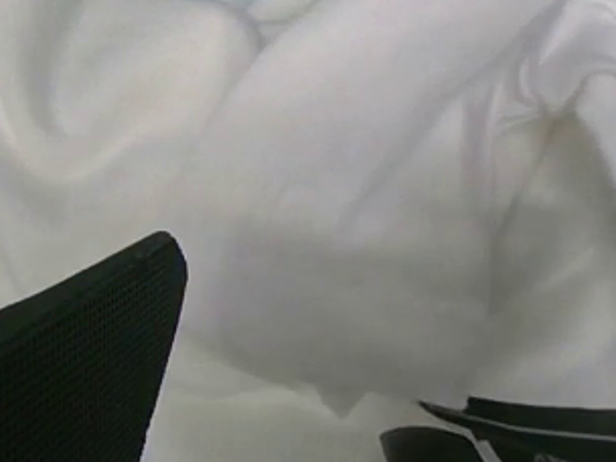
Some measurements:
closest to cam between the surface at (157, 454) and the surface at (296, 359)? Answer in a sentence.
Between the surface at (157, 454) and the surface at (296, 359), the lens is nearest to the surface at (296, 359).
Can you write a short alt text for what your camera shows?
Soft white fabric with loose folds fills the view, with dark gripper parts at the bottom corners.
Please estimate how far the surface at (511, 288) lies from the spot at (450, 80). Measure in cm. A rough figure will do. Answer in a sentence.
Between the surface at (511, 288) and the spot at (450, 80), the distance is 5 centimeters.
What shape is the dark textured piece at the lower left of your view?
Roughly triangular, with a blunt tip
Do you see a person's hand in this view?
No, no hand is visible.
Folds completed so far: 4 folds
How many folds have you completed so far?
4 folds
